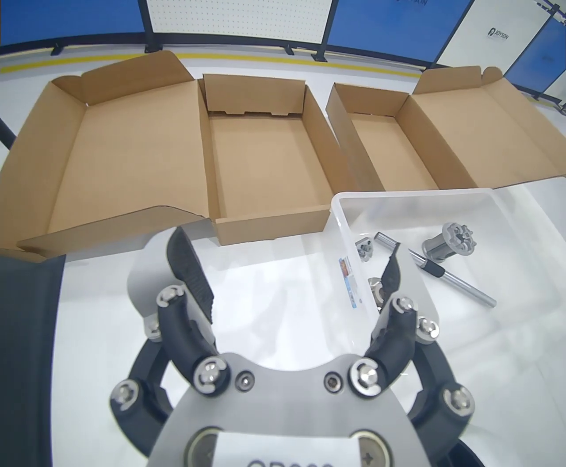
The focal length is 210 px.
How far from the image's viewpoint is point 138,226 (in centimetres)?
22.7

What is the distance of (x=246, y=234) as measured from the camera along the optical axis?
0.29 metres

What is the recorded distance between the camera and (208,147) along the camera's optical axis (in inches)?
13.52

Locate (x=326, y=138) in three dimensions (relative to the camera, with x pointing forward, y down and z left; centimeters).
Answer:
(38.6, -17.8, -8.7)

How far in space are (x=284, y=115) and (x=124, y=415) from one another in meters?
0.52

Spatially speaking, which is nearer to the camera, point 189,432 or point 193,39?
point 189,432

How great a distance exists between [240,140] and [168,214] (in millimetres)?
254

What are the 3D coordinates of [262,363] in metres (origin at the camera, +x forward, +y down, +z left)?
(0.245, 0.150, 0.019)

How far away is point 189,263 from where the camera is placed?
3.91 inches

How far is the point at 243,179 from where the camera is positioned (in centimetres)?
36.3

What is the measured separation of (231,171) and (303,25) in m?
1.89

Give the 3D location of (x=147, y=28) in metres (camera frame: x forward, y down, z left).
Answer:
(1.288, -1.381, 0.880)

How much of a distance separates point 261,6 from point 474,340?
6.829 feet

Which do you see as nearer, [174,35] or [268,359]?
[268,359]

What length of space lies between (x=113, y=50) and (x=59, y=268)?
178.0cm

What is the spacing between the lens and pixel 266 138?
0.42 m

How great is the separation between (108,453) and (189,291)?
0.26m

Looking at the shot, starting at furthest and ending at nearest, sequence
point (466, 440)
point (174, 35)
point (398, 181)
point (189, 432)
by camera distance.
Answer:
point (174, 35)
point (398, 181)
point (466, 440)
point (189, 432)

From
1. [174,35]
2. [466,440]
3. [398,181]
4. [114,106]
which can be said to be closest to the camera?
[466,440]

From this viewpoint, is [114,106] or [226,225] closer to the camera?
[226,225]

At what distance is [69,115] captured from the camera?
1.055 feet

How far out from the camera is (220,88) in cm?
39.0

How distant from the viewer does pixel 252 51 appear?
1567 millimetres
